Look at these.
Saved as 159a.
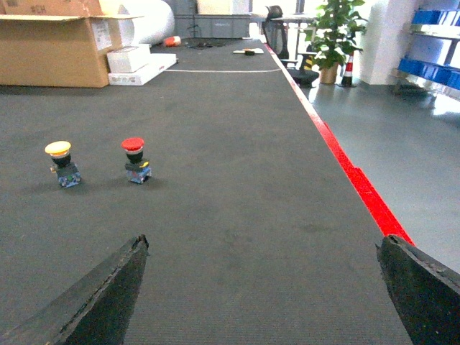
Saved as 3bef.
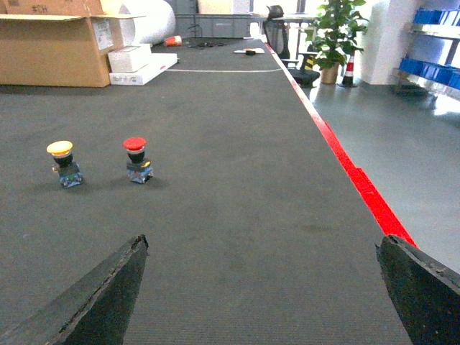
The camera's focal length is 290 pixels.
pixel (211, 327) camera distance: 30.2 cm
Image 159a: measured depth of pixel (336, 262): 38.0 cm
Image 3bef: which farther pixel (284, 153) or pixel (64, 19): pixel (64, 19)
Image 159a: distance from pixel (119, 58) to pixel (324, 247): 109.7 cm
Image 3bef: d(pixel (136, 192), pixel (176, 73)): 105.0 cm
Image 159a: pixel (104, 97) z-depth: 102.6 cm
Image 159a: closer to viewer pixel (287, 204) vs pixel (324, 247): pixel (324, 247)
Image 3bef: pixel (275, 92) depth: 111.0 cm
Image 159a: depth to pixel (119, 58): 113.6 cm
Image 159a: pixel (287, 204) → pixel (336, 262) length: 13.6 cm
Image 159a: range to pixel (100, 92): 108.1 cm
